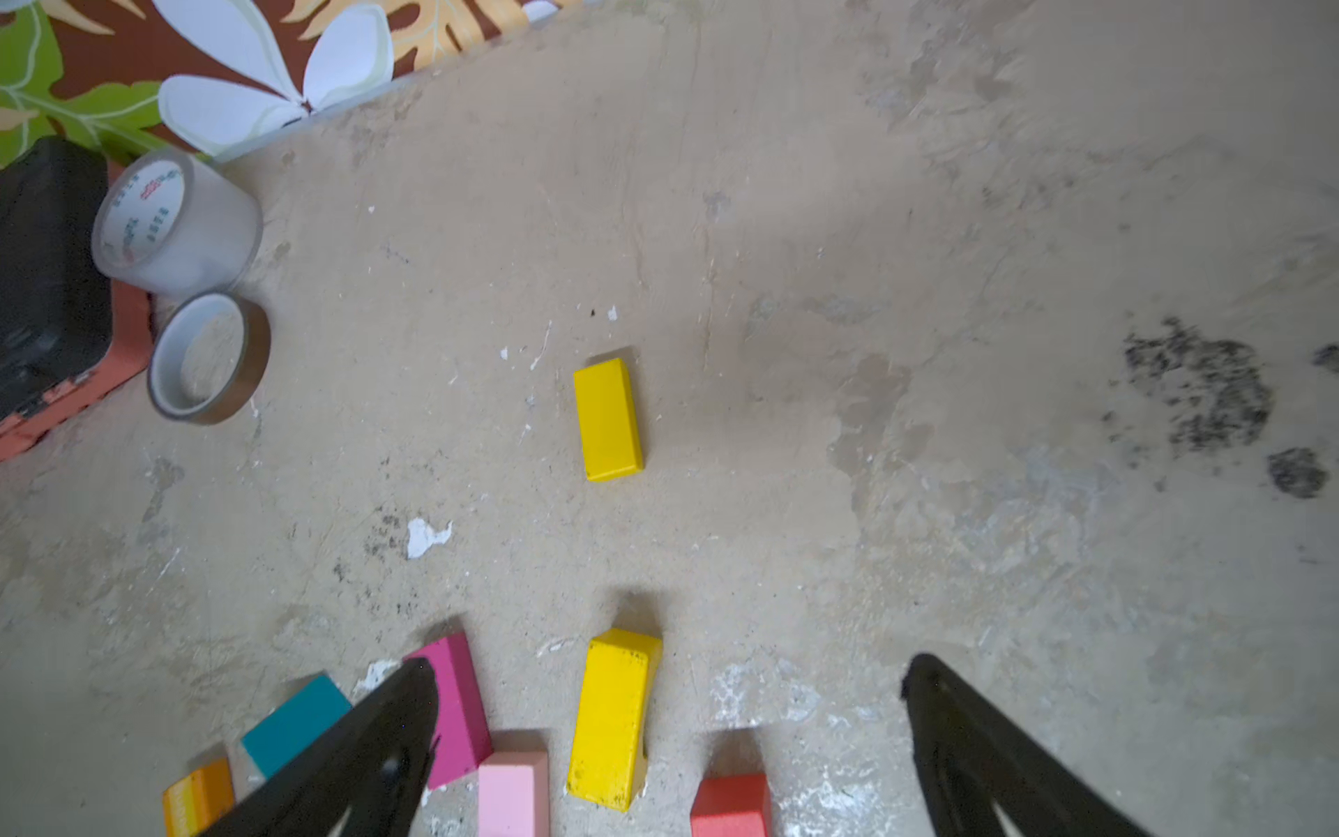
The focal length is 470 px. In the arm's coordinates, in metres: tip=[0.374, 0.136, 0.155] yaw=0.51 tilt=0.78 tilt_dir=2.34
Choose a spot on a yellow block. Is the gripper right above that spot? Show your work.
Yellow block: pixel (607, 774)
Where the gripper would land: (737, 612)
Gap right in the image ~ -0.053 m
Gap up in the image ~ -0.058 m
Image right, in the arm's axes = (cos(yaw), sin(yaw)) = (cos(0.51), sin(0.51)) = (0.873, 0.488)
Image up, in the arm's axes = (-sin(yaw), cos(yaw)) = (-0.488, 0.873)
Move = gap right * image right + gap up * image up = -0.053 * (0.873, 0.488) + (-0.058) * (-0.488, 0.873) = (-0.018, -0.076) m
New position = tip + move = (0.374, 0.136) + (-0.018, -0.076) = (0.356, 0.060) m
Length of the move = sqrt((-0.018)**2 + (-0.076)**2) = 0.078 m
Lined up (within 0.02 m)? 0.078 >= 0.02, so no
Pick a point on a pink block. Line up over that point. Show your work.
Pink block: pixel (462, 725)
Where the gripper would land: (737, 612)
Gap right in the image ~ -0.133 m
Gap up in the image ~ -0.049 m
Image right, in the arm's axes = (cos(yaw), sin(yaw)) = (cos(0.51), sin(0.51)) = (0.873, 0.488)
Image up, in the arm's axes = (-sin(yaw), cos(yaw)) = (-0.488, 0.873)
Move = gap right * image right + gap up * image up = -0.133 * (0.873, 0.488) + (-0.049) * (-0.488, 0.873) = (-0.092, -0.108) m
New position = tip + move = (0.374, 0.136) + (-0.092, -0.108) = (0.282, 0.028) m
Length of the move = sqrt((-0.092)**2 + (-0.108)**2) = 0.142 m
Lined up to begin with (within 0.02 m)? 0.142 >= 0.02, so no
